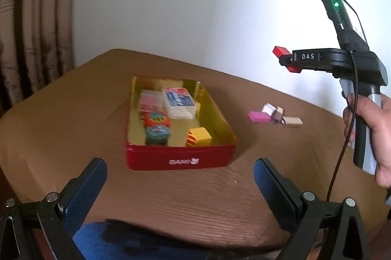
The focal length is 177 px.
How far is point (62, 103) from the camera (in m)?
0.372
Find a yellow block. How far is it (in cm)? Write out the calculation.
Location: (199, 137)
Edges: (186, 136), (211, 136)
Size in the image = 211 - 186 = 25 px
Actual size ≈ 4.6 cm
Depth = focal length × actual size / size in the image = 177 × 4.6 / 25 = 32.6 cm
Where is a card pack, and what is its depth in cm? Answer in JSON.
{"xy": [178, 101], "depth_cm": 39.9}
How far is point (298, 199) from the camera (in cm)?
6.1
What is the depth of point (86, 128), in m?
0.327
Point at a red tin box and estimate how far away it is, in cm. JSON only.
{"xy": [178, 159], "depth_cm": 27.1}
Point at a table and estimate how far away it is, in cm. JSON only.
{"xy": [67, 120], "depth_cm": 33.1}
